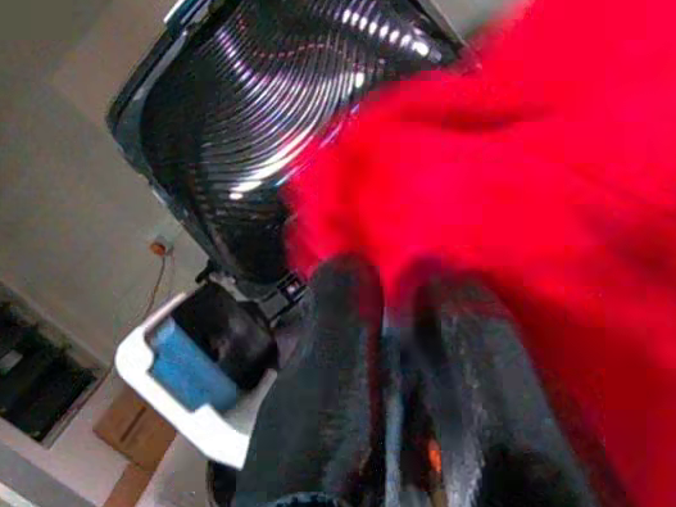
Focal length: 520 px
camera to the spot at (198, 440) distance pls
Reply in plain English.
Its depth is about 17.3 cm.
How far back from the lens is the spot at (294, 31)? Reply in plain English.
I'd estimate 68.0 cm.
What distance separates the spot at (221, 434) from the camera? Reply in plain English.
About 17.2 cm.
